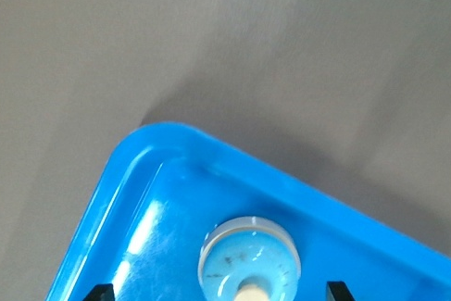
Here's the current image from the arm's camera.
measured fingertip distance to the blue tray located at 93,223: 8.0 centimeters
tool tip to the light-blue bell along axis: 3.5 centimeters
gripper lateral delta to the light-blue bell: right by 1.4 centimeters
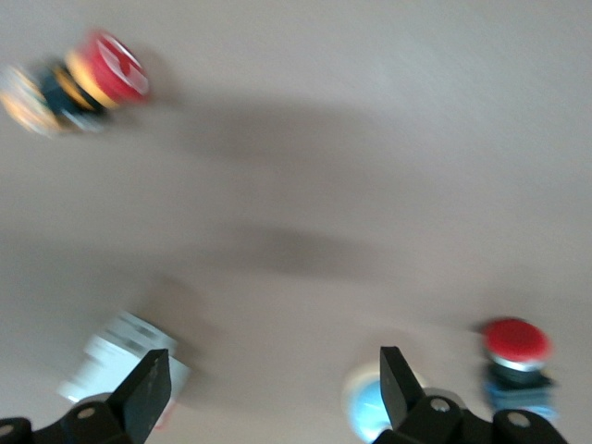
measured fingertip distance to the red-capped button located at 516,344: 16.9 centimeters
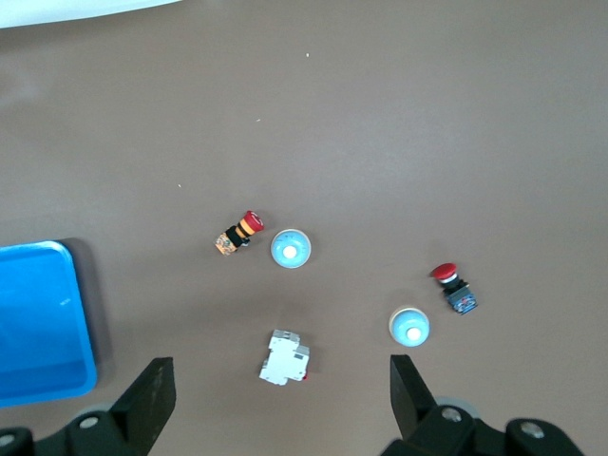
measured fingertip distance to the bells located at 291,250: 40.4 centimeters
